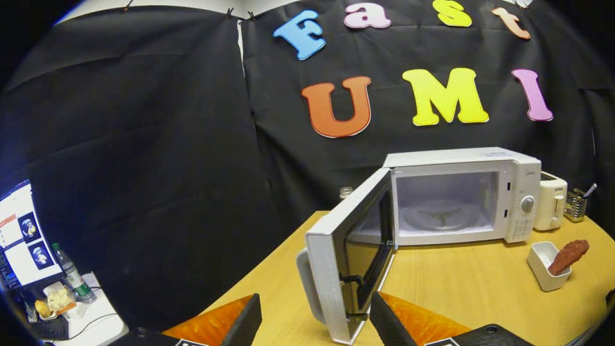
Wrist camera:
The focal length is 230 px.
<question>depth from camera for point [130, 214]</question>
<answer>61.2 centimetres</answer>
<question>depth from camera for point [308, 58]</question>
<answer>91.8 centimetres</answer>
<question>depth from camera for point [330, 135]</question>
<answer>93.5 centimetres</answer>
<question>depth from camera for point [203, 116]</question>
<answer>83.0 centimetres</answer>
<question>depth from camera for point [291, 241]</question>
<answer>67.0 centimetres</answer>
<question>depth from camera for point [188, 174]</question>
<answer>78.3 centimetres</answer>
